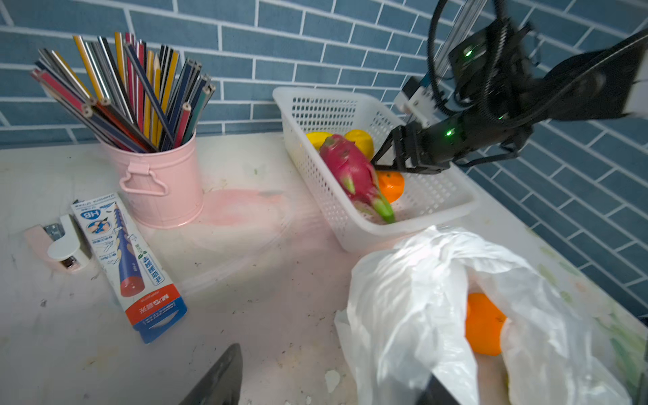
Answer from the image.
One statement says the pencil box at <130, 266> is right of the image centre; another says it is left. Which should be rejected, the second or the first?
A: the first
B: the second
A: the first

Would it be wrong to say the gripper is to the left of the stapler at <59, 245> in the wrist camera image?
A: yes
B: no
A: yes

